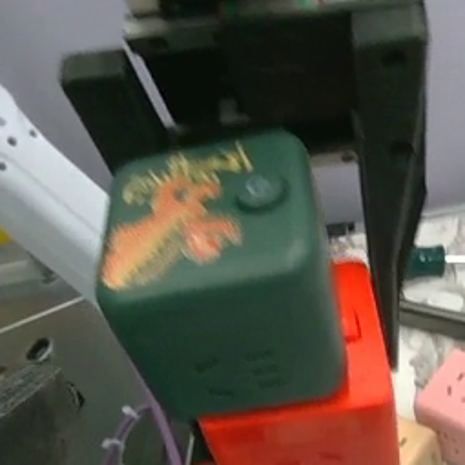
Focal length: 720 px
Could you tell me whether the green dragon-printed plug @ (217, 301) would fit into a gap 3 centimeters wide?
nope
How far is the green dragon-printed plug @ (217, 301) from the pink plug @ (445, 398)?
35.7 centimeters
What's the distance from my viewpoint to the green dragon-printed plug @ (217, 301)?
17.0 centimeters
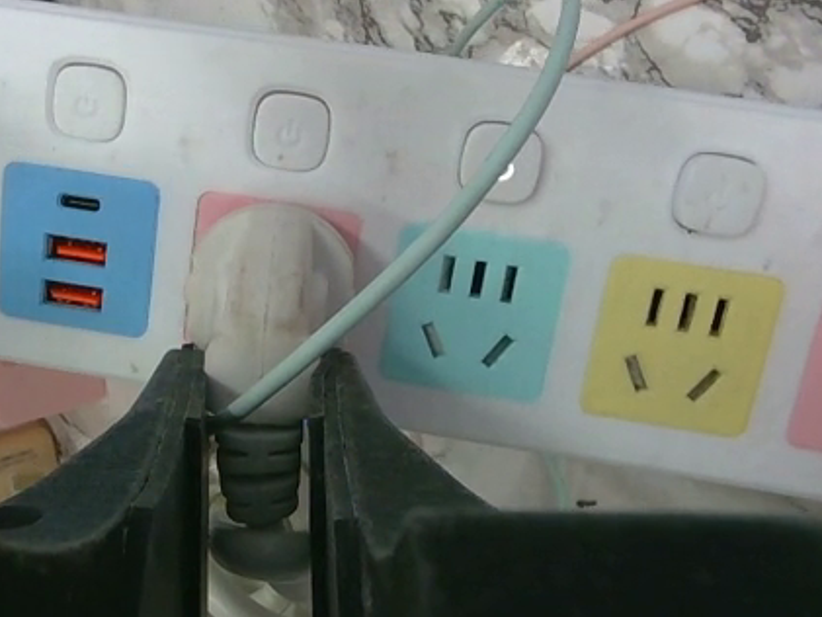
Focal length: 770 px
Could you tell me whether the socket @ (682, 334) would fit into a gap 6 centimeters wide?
yep
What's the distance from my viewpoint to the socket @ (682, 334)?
15.2 centimeters
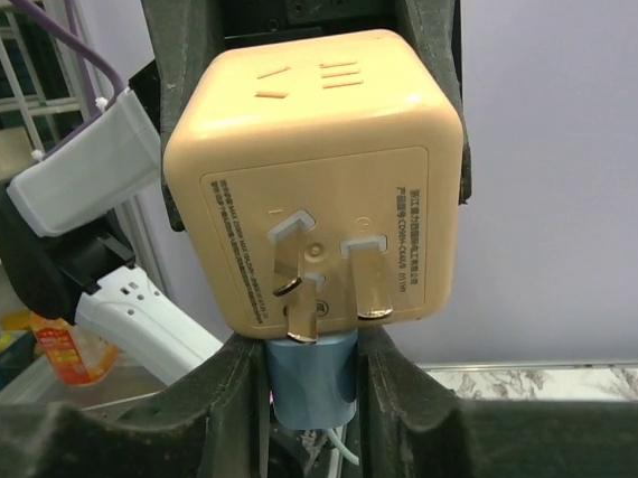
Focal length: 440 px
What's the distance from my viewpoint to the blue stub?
11.3 centimeters
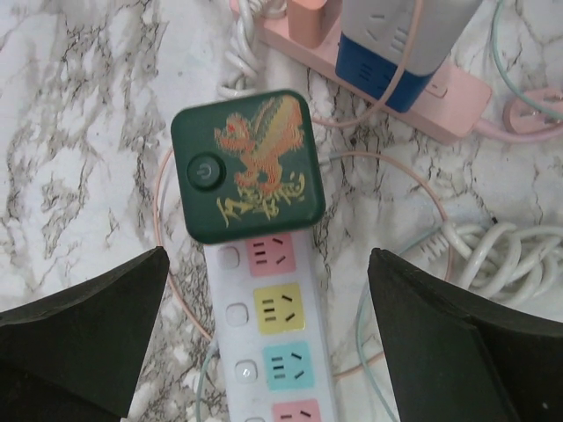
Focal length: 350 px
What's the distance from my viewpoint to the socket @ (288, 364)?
24.6 centimeters
